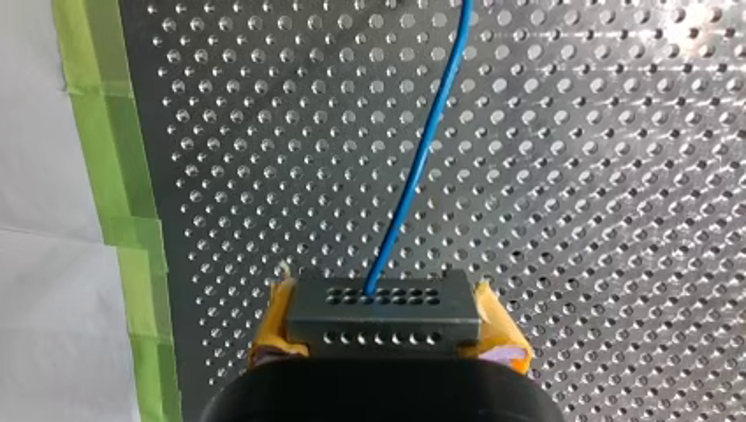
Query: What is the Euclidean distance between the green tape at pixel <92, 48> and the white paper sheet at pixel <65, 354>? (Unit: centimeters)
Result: 28.0 centimeters
